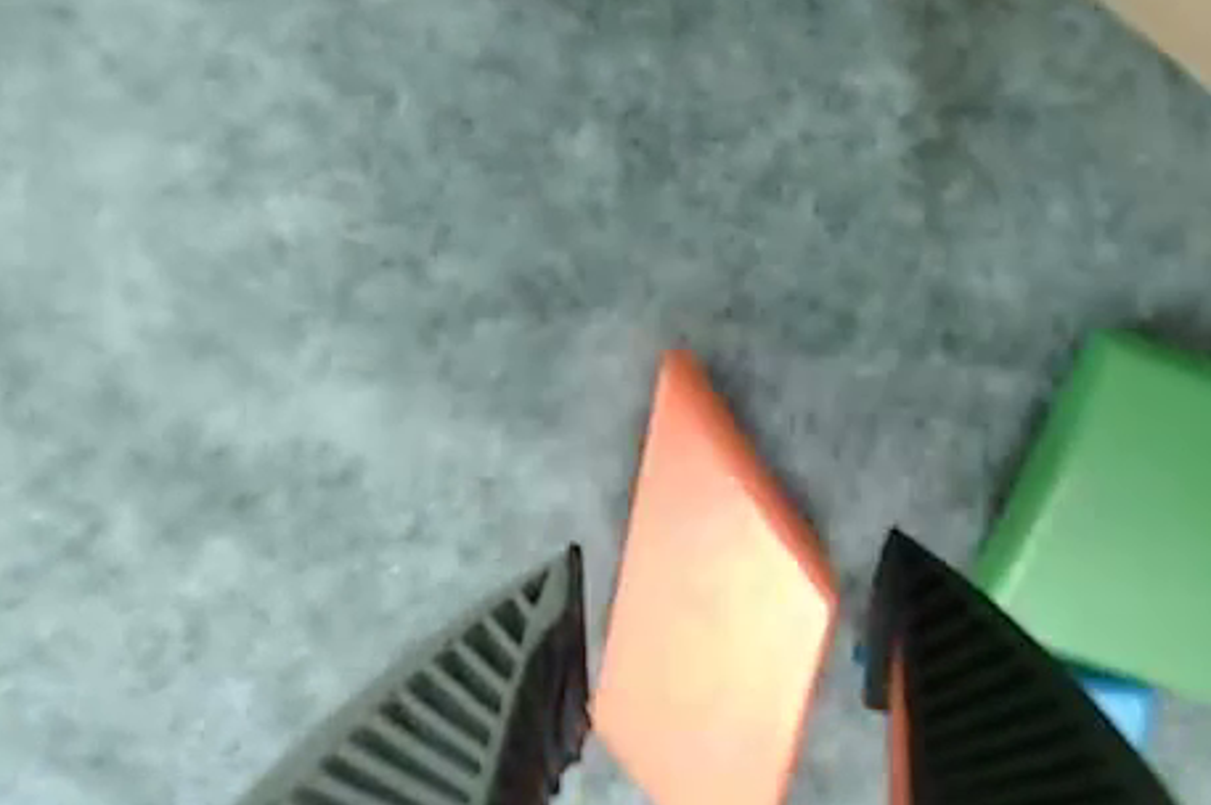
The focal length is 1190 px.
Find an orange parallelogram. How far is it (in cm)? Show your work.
Location: (714, 623)
Edges: (612, 606), (827, 652)
Apparent span = sqrt((827 - 612)**2 + (652 - 606)**2) = 220 px
Actual span ~ 2.8 cm
Depth = focal length * actual span / apparent span = 1190 * 2.8 / 220 = 15.1 cm
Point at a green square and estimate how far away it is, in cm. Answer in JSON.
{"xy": [1193, 520], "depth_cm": 13.6}
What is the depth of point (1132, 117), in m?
0.129
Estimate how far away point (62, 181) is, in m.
0.138
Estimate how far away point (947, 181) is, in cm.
13.3
